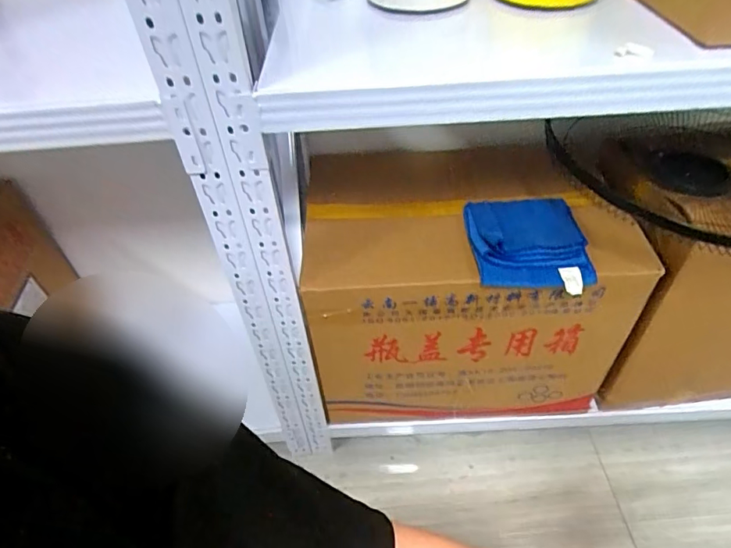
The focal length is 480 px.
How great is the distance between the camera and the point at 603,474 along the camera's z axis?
112.3 cm

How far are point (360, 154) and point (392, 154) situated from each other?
0.070 m

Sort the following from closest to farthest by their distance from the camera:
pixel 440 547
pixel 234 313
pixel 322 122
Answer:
pixel 440 547 → pixel 322 122 → pixel 234 313

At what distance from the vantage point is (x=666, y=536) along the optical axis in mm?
1051

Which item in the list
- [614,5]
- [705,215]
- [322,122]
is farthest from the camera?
[705,215]

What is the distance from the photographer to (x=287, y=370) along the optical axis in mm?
955

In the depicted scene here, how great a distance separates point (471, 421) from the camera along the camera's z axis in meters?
1.118

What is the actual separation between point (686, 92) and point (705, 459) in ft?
3.213

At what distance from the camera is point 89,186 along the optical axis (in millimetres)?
1171

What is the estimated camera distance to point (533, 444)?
1.192m

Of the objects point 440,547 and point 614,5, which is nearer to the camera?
point 440,547

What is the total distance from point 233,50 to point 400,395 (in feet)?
2.384

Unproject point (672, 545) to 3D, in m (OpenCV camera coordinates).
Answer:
(0.663, 0.587, 1.043)

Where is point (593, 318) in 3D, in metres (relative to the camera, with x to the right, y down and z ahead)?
(0.395, 0.076, 0.834)

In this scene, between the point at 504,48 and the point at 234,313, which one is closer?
the point at 504,48

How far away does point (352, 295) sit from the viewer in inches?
30.90

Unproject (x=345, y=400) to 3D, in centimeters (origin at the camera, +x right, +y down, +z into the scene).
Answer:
(-4.4, 27.6, 105.6)

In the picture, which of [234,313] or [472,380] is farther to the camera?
[234,313]

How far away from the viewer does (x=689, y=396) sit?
1.079m

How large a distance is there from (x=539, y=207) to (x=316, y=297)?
0.416m

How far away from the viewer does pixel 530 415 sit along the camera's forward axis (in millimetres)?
1089

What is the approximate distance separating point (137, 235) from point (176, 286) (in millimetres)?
186

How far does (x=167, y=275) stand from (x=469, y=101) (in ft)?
3.543
